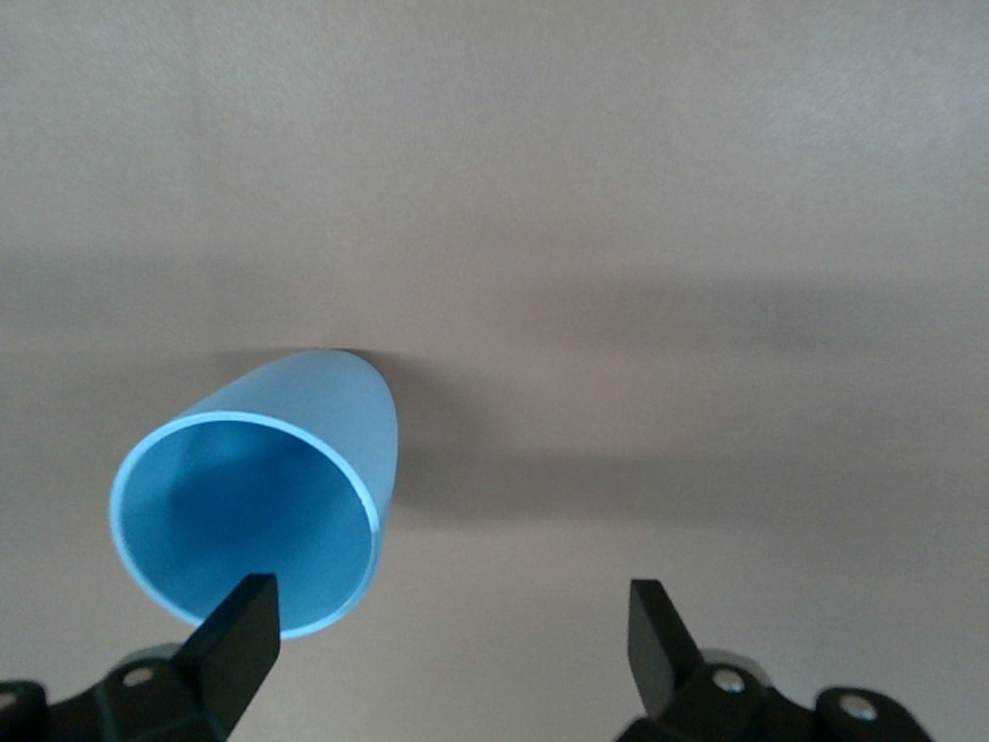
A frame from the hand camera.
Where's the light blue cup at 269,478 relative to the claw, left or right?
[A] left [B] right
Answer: A
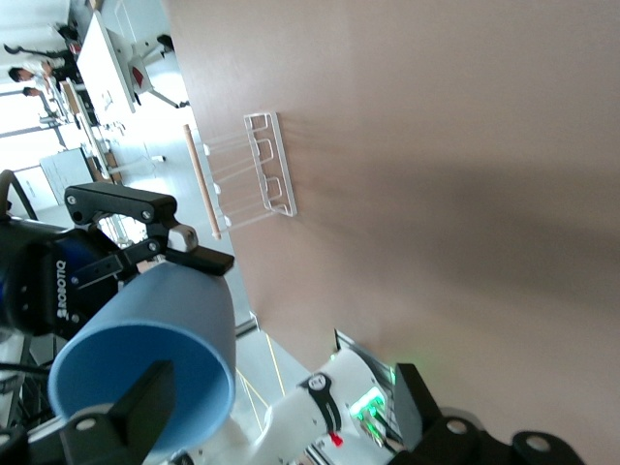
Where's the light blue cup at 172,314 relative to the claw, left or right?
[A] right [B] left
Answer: B
